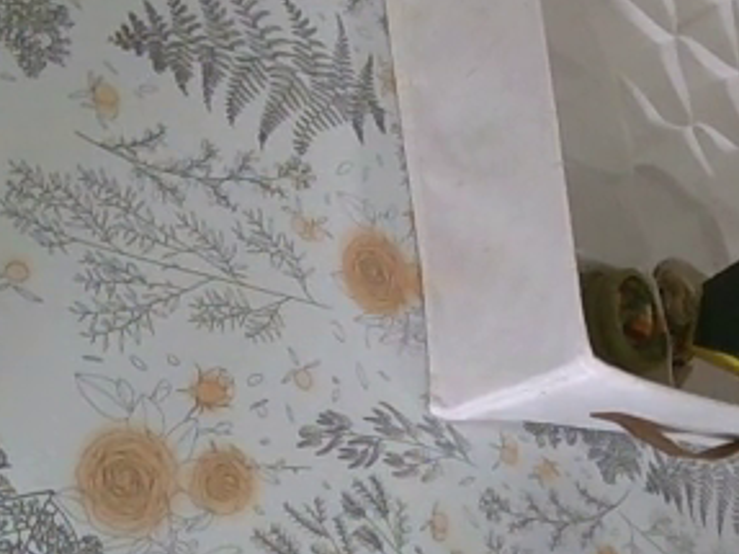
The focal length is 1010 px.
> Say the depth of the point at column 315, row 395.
~18.2 in
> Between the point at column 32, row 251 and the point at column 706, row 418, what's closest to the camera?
The point at column 32, row 251
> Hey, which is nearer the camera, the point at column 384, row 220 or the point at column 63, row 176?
The point at column 63, row 176
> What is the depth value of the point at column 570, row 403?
~18.7 in
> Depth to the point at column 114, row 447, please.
~15.5 in
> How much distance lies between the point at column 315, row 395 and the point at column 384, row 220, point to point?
~4.4 in
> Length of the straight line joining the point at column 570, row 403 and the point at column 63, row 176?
~9.7 in
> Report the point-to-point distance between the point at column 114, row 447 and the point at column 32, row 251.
~3.2 in
